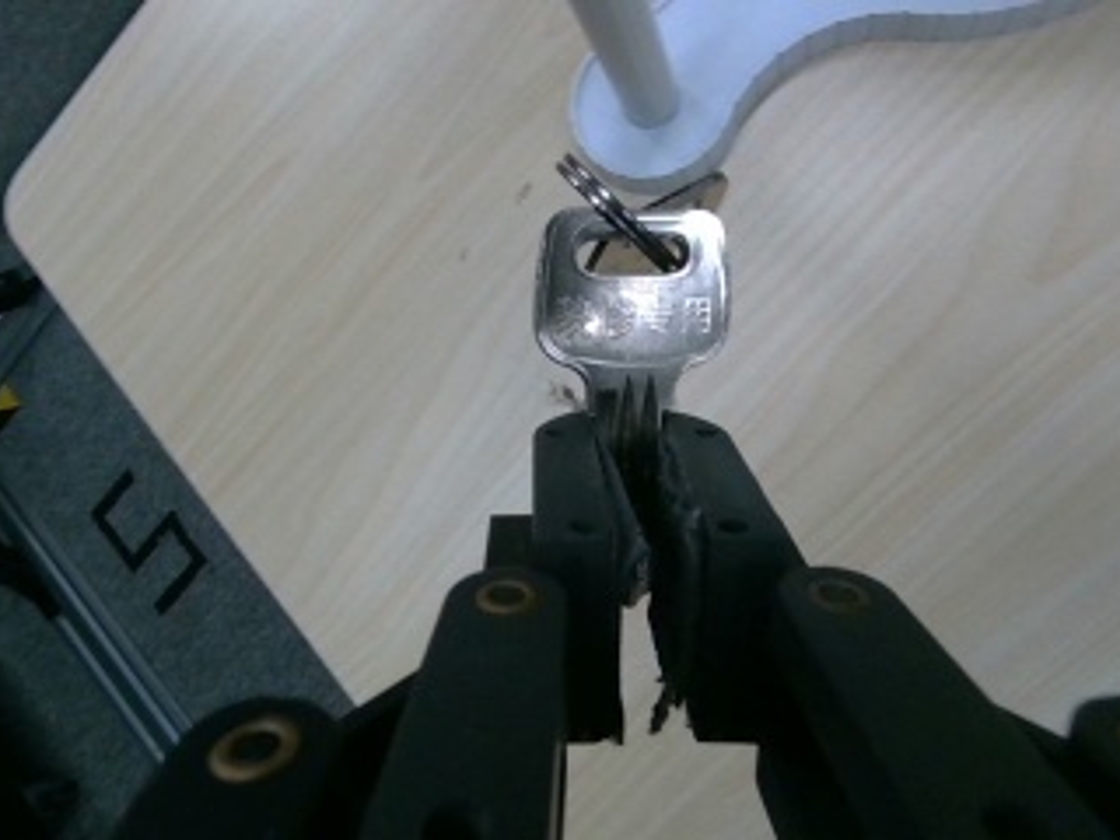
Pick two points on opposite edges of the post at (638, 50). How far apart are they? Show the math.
Actual span ≈ 1.8 cm
Edges: (602, 69), (659, 41)
Span in pixels = √((659 − 602)² + (69 − 41)²) = 64 px
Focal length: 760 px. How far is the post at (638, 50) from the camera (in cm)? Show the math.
Depth = focal length × actual span ÷ span in pixels = 760 × 1.8 ÷ 64 = 21.4 cm
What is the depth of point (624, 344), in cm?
11.4
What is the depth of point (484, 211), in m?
0.29
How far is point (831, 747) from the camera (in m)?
0.06
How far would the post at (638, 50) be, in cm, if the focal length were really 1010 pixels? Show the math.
Depth = focal length × actual span ÷ span in pixels = 1010 × 1.8 ÷ 64 = 28.4 cm
